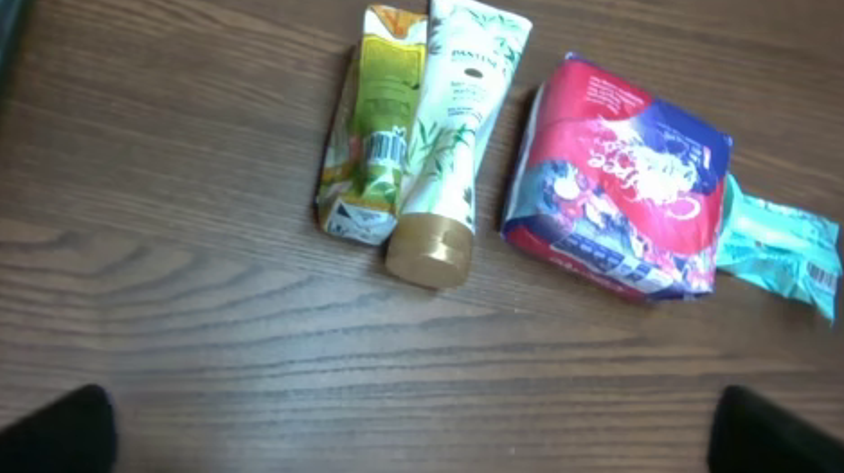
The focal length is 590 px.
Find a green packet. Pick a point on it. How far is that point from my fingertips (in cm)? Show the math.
Where the fingertips would meet: pixel (395, 418), depth ≈ 9.5 cm
Green packet: pixel (778, 254), depth ≈ 40.5 cm
Forward = object depth − fingertip depth = 40.5 − 9.5 = 31.0 cm
Right of the fingertips ≈ 26.4 cm
Down from the fingertips ≈ -0.4 cm
Distance = √(forward² + right² + down²) = √(31.0² + 26.4² + (-0.4)²) = 40.7 cm
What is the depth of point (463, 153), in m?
0.334
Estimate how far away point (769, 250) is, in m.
0.404
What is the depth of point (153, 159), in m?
0.335
